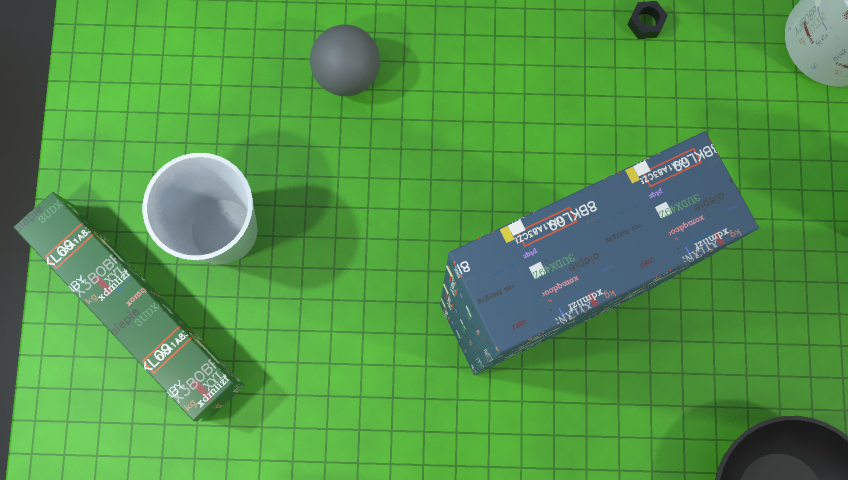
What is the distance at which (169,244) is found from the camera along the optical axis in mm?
656

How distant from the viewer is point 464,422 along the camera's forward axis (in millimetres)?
704

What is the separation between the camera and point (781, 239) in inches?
28.77

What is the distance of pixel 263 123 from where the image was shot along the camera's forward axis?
0.747 metres

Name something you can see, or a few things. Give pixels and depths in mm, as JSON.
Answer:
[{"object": "cup", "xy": [201, 209], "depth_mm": 730}, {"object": "box", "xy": [591, 251], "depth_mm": 493}]

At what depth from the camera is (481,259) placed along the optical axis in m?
0.493

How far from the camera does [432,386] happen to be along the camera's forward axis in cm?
70.9

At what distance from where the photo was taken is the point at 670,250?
49.4 cm

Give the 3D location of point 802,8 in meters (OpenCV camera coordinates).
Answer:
(0.287, -0.176, 0.723)

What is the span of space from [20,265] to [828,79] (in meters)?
1.365

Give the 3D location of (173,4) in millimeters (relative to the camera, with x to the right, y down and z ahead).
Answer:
(-201, -189, 765)

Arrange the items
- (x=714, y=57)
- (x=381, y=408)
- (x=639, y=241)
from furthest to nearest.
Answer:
1. (x=714, y=57)
2. (x=381, y=408)
3. (x=639, y=241)

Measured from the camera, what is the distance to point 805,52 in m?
0.729

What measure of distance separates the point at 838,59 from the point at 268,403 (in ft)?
1.616

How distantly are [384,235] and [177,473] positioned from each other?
232mm

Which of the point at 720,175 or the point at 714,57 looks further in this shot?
the point at 714,57

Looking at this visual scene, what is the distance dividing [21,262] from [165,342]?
1102mm

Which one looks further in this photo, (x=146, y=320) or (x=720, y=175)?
(x=146, y=320)
